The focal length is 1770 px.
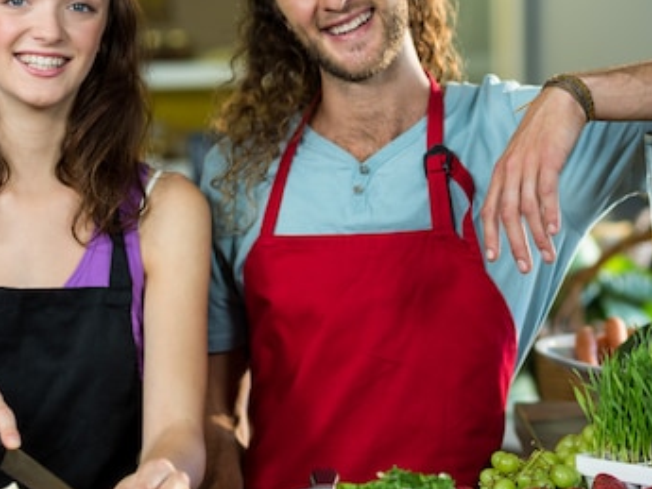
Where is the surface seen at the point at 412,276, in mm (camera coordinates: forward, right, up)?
(2611, 128, -47)

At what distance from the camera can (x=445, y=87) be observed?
282cm

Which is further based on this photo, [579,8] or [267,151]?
[579,8]

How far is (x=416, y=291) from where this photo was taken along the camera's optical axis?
8.57 ft

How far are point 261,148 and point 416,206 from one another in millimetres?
269

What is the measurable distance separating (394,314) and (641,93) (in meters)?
0.51

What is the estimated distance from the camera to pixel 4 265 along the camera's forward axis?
2.50m

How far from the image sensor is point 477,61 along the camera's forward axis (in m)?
6.36

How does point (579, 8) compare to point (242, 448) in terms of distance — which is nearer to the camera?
point (242, 448)

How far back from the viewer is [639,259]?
4.22m

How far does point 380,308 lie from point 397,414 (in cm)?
16

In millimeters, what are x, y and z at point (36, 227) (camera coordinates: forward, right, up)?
(2529, -414, 24)

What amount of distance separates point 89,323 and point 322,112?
56 centimetres

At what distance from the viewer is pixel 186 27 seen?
237 inches

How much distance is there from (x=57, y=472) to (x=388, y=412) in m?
0.49

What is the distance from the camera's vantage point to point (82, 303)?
2.48 metres

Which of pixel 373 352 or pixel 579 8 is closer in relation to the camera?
pixel 373 352

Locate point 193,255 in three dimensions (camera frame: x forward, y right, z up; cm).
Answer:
(251, -19, -2)

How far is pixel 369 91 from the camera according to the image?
8.93ft

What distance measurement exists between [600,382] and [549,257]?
19 cm

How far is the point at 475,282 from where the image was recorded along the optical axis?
2.63 metres
